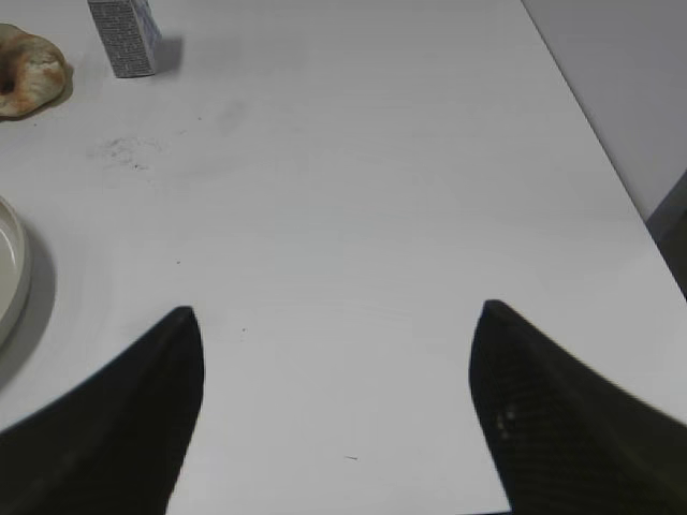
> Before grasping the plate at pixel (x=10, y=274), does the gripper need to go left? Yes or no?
yes
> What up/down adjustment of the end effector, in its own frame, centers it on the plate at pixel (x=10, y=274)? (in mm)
100 millimetres down
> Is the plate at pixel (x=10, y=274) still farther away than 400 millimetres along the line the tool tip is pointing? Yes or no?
no
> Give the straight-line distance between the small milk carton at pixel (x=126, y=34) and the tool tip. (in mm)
446 millimetres
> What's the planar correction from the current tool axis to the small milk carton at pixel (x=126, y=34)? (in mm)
181 millimetres to the left; 43 millimetres up
